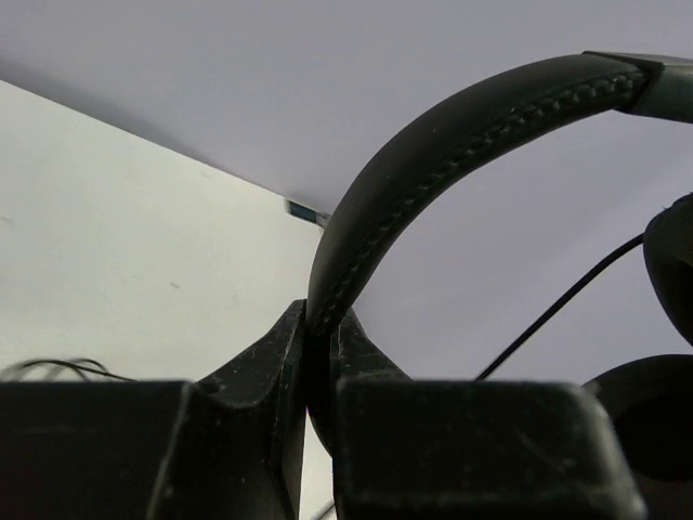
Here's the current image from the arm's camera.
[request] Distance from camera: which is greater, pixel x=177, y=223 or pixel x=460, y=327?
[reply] pixel x=460, y=327
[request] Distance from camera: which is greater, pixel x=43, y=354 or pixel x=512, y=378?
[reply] pixel x=512, y=378
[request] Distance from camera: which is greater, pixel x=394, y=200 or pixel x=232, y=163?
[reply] pixel x=232, y=163
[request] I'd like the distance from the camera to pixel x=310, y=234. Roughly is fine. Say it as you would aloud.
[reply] thirty-six inches
